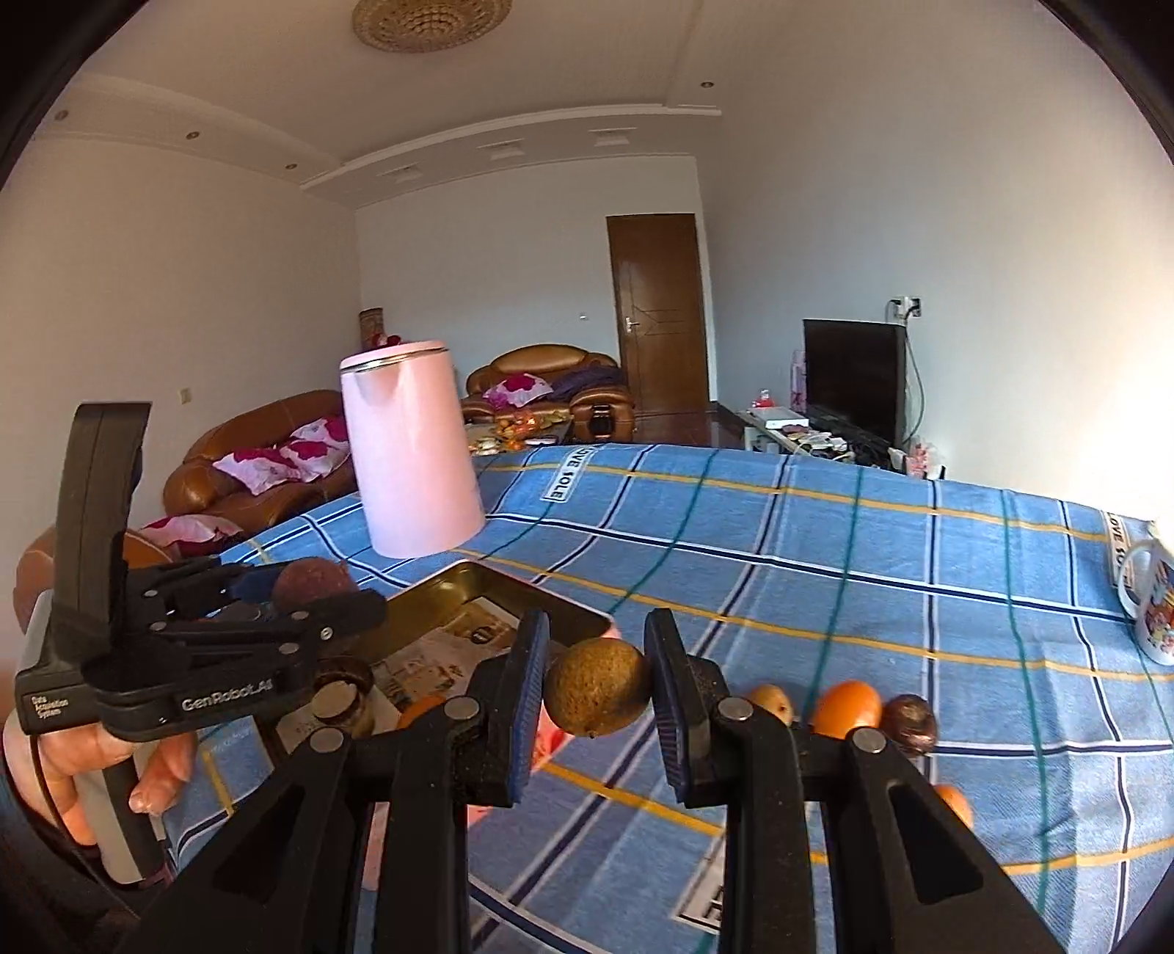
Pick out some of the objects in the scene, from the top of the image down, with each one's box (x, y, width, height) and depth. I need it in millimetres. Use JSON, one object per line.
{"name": "brown wooden door", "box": [608, 214, 101, 201], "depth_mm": 3924}
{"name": "black television", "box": [803, 319, 103, 127], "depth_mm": 1513}
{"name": "pink kettle", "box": [340, 341, 145, 217], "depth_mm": 425}
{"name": "brown leather sofa", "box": [462, 343, 173, 100], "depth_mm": 3827}
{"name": "pink floral pillow", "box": [483, 373, 70, 37], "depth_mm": 3500}
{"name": "brown leather sofa", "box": [163, 390, 194, 146], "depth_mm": 1596}
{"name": "pink floral pillow", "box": [291, 415, 58, 38], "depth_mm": 2635}
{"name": "pink floral pillow", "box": [278, 440, 71, 42], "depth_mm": 2251}
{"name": "pink floral pillow", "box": [213, 448, 88, 48], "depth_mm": 1854}
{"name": "dark brown fruit", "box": [271, 557, 89, 56], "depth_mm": 183}
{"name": "metal baking tray", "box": [257, 561, 360, 202], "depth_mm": 311}

